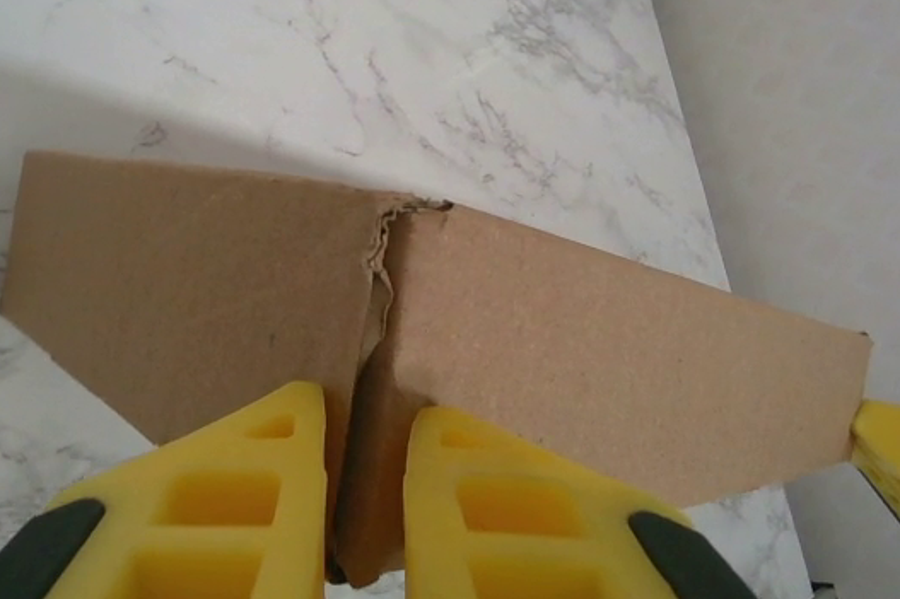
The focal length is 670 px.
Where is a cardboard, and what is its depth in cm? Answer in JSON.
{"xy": [187, 290], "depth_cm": 11.8}
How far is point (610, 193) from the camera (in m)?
0.544
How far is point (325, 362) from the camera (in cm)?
9.0
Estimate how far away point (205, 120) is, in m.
0.275
